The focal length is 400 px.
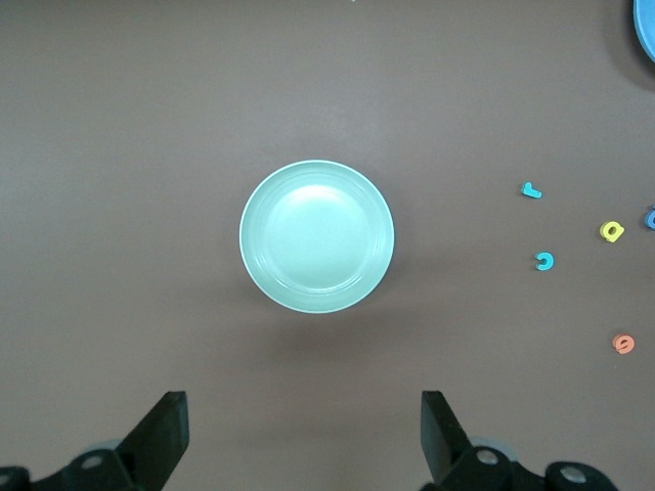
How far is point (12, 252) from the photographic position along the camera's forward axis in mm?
528

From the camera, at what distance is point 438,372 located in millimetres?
558

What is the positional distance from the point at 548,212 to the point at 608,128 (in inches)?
5.15

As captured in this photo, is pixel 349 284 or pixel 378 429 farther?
pixel 378 429

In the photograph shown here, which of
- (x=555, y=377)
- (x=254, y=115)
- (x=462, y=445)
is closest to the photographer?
(x=462, y=445)

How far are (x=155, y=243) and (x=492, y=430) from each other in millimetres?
543

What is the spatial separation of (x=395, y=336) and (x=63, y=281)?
1.506 ft

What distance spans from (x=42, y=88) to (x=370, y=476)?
69.0cm

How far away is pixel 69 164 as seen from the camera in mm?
513

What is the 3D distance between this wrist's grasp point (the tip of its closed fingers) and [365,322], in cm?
38.9

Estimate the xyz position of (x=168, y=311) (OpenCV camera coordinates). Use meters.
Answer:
(-0.222, 0.084, 0.541)

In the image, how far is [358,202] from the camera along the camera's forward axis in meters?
0.514

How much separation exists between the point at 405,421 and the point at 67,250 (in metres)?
0.526

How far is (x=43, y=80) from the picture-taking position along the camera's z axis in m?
0.498

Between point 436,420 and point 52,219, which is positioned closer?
point 436,420

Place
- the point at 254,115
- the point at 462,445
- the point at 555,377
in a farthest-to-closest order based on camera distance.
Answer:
the point at 555,377
the point at 254,115
the point at 462,445

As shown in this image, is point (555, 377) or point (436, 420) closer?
point (436, 420)

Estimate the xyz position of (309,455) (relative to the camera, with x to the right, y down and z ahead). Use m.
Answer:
(-0.031, 0.299, 0.573)

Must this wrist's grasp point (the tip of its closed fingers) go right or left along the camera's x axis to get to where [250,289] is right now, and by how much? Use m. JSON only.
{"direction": "left", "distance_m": 0.099}

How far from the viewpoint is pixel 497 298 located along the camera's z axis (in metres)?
0.544

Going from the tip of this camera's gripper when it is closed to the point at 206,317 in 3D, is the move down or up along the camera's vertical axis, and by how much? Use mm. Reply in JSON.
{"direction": "down", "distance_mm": 31}

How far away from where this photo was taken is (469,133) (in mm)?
512

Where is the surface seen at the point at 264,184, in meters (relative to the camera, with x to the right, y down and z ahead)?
(-0.083, -0.082, 0.497)

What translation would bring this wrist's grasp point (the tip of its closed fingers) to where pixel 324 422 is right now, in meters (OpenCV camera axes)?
(0.002, 0.186, 0.402)

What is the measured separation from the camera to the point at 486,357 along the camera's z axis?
0.555 meters

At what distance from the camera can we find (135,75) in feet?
1.634

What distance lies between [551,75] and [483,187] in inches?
6.46
